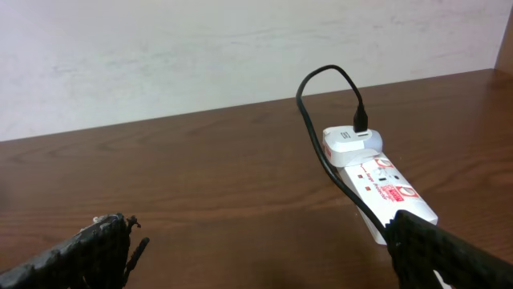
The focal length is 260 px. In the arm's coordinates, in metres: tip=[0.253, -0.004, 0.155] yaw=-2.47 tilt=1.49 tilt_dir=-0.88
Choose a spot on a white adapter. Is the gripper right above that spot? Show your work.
White adapter: at (349, 144)
Spot straight below the gripper: below the picture
Gap right in the picture ~ 0.102 m
Gap up in the picture ~ 0.219 m
Picture right, in the arm's axes = (cos(yaw), sin(yaw)) = (cos(-2.47), sin(-2.47)) = (-0.783, -0.622)
Picture up, in the arm's axes = (-sin(yaw), cos(yaw)) = (0.622, -0.783)
Move = gap right * picture right + gap up * picture up = 0.102 * (-0.783, -0.622) + 0.219 * (0.622, -0.783) = (0.056, -0.235) m
Target = tip + move = (0.253, -0.004) + (0.056, -0.235) = (0.309, -0.239) m
Length of the move = sqrt(0.056**2 + (-0.235)**2) = 0.242 m
Lined up (within 0.02 m)? 0.242 >= 0.02, so no
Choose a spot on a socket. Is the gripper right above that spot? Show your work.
Socket: at (377, 181)
Spot straight below the gripper: below the picture
Gap right in the picture ~ 0.121 m
Gap up in the picture ~ 0.178 m
Picture right, in the arm's axes = (cos(yaw), sin(yaw)) = (cos(-2.47), sin(-2.47)) = (-0.783, -0.622)
Picture up, in the arm's axes = (-sin(yaw), cos(yaw)) = (0.622, -0.783)
Move = gap right * picture right + gap up * picture up = 0.121 * (-0.783, -0.622) + 0.178 * (0.622, -0.783) = (0.016, -0.215) m
Target = tip + move = (0.253, -0.004) + (0.016, -0.215) = (0.269, -0.219) m
Length of the move = sqrt(0.016**2 + (-0.215)**2) = 0.216 m
Lined up (within 0.02 m)? 0.216 >= 0.02, so no
